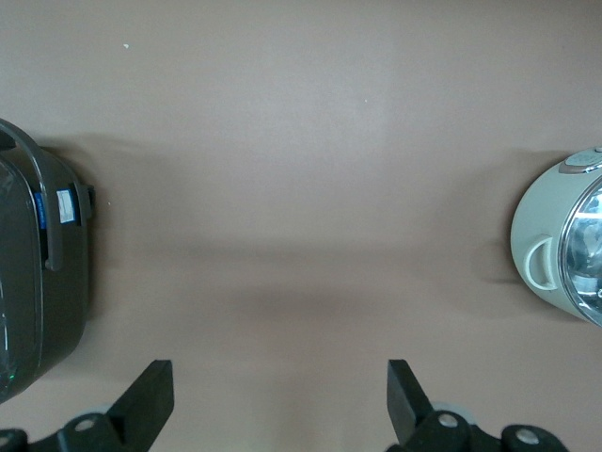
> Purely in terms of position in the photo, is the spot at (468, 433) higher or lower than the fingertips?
lower
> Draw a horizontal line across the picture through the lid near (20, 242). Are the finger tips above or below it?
below
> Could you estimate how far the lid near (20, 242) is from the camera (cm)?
42.8
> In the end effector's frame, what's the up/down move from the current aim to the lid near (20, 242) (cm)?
2.4 up
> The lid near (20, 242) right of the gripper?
no
